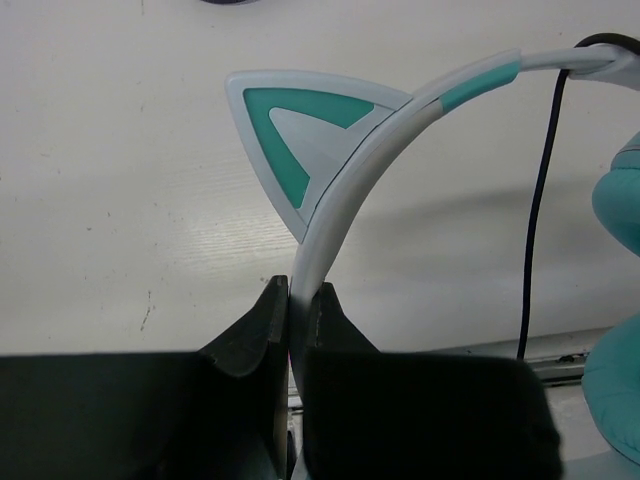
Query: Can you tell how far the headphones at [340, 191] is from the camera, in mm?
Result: Estimated at 111 mm.
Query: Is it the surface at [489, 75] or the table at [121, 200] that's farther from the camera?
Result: The table at [121, 200] is the more distant one.
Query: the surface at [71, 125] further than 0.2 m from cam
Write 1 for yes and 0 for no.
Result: 1
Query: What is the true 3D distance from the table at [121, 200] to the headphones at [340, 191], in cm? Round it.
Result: It's about 35 cm.
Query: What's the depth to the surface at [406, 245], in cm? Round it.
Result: Looks like 35 cm.
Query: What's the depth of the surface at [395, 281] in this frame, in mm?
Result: 353 mm.
